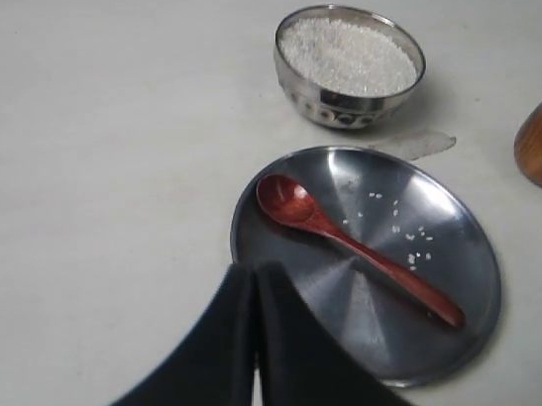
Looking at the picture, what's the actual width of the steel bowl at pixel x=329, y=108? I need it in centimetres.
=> 13.5 centimetres.
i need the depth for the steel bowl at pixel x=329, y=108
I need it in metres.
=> 0.424 metres.
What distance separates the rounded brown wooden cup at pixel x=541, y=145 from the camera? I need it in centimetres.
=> 43.1 centimetres.
